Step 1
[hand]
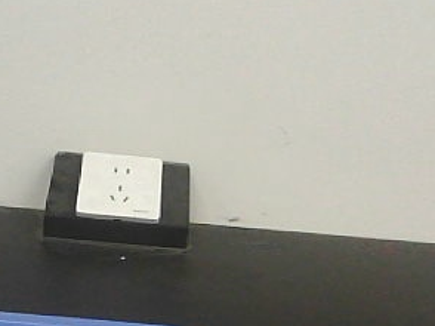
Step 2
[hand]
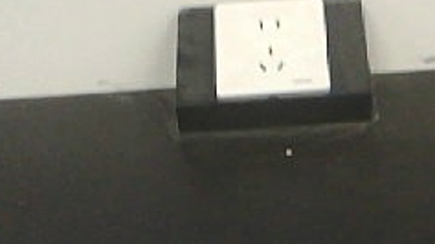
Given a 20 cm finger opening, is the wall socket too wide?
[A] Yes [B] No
B
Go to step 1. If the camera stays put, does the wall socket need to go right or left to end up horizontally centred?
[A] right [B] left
A
